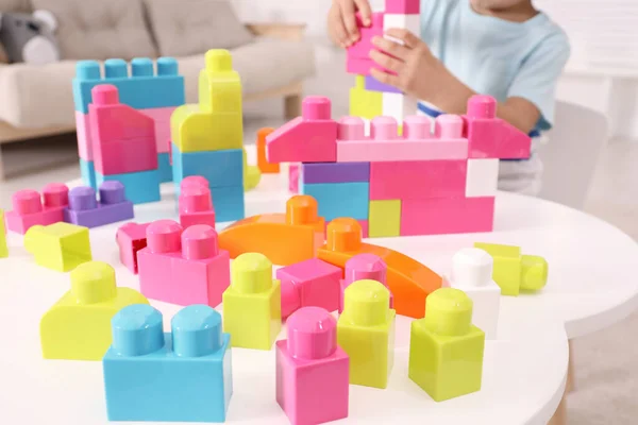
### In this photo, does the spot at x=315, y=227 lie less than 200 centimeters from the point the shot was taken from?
yes

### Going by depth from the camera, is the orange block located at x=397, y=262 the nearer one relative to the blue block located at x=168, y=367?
no

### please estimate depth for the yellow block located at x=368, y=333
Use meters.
0.603 meters

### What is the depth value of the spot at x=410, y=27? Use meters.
0.979 meters

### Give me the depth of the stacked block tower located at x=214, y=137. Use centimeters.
86.4 centimeters

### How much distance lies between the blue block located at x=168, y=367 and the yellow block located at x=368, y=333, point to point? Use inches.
4.6 inches

